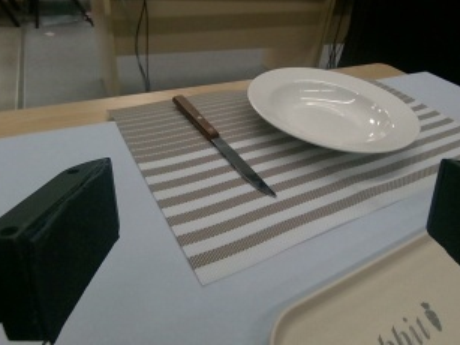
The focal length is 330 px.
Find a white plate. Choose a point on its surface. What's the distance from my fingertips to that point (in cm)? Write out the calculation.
Where the fingertips would meet: pixel (267, 183), depth ~ 11.2 cm
White plate: pixel (322, 105), depth ~ 46.1 cm
Forward = object depth - fingertip depth = 46.1 - 11.2 = 34.9 cm
Right of the fingertips ~ 11.2 cm
Down from the fingertips ~ -9.0 cm
Total distance = sqrt(forward**2 + right**2 + down**2) = sqrt(34.9**2 + 11.2**2 + (-9.0)**2) = 37.7 cm
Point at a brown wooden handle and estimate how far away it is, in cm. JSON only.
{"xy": [186, 108], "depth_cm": 40.7}
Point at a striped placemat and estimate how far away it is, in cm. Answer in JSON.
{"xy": [234, 225], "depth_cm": 27.5}
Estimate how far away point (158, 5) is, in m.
1.418
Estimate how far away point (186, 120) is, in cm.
40.2
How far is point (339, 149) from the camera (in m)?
0.325
